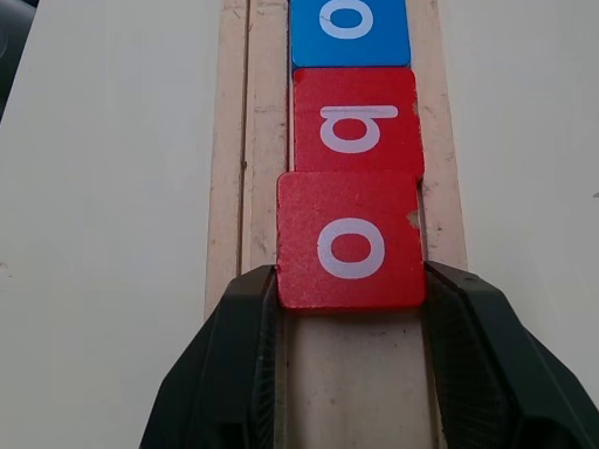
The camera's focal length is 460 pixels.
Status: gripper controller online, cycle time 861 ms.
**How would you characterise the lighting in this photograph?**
The scene is lit softly and evenly enough for the lettering to be clearly legible.

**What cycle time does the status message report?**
861 ms

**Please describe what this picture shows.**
A black gripper holds a red tile marked with a white letter above a worn wooden tray on a white surface, with another red tile and a blue tile lying in the tray.

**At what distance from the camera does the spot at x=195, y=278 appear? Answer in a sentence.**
I'd estimate 12.1 centimeters.

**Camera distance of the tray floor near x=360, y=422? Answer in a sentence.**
I'd estimate 9.7 centimeters.

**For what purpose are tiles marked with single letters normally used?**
They are normally used for learning letters and spelling words.

